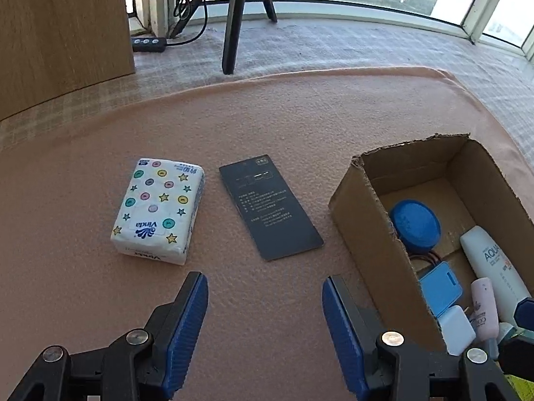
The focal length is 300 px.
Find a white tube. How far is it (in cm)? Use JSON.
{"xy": [487, 259], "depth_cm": 21.7}
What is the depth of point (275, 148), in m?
0.283
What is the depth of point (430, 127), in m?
0.350
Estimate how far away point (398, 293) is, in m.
0.176
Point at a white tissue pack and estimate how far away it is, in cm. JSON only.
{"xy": [157, 213], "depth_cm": 19.8}
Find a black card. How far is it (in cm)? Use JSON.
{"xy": [281, 228], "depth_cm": 23.7}
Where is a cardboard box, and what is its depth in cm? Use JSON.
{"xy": [450, 174], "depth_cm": 28.4}
